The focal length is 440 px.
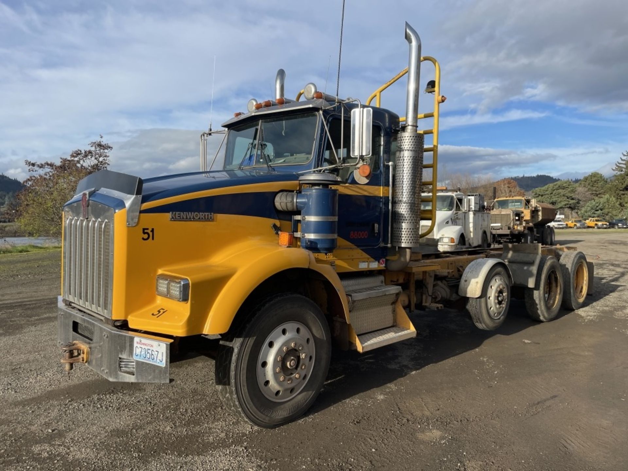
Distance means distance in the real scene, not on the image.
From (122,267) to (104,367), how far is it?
2.48 ft

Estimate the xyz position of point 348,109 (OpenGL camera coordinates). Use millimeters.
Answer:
(358, 1323, -4629)

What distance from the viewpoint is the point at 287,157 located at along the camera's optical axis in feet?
15.0

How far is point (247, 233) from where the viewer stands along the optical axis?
3.84 metres

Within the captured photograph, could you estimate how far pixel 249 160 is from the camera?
4.89 metres

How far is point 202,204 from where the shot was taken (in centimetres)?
354

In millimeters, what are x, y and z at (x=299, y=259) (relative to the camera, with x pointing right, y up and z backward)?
(-119, -200, -3627)

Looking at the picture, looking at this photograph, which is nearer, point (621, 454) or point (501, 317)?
point (621, 454)

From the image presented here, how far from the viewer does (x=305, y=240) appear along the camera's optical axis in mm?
3924

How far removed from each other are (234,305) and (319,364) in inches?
43.8

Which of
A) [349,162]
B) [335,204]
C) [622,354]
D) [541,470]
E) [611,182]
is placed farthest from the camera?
[611,182]

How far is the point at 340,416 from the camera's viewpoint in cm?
380

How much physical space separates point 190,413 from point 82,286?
4.66 feet

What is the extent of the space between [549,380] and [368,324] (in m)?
2.06

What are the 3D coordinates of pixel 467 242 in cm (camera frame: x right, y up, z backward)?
(531, -25, -1529)

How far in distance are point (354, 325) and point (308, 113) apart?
7.13 feet

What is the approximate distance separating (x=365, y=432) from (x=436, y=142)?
132 inches

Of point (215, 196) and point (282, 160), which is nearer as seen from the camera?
point (215, 196)

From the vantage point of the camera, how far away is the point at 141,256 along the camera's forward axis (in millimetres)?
3223

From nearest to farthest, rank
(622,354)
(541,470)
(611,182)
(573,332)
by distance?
(541,470) < (622,354) < (573,332) < (611,182)

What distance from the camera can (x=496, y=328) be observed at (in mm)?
6680

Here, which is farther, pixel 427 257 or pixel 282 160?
pixel 427 257

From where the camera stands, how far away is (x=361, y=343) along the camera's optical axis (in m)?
4.18
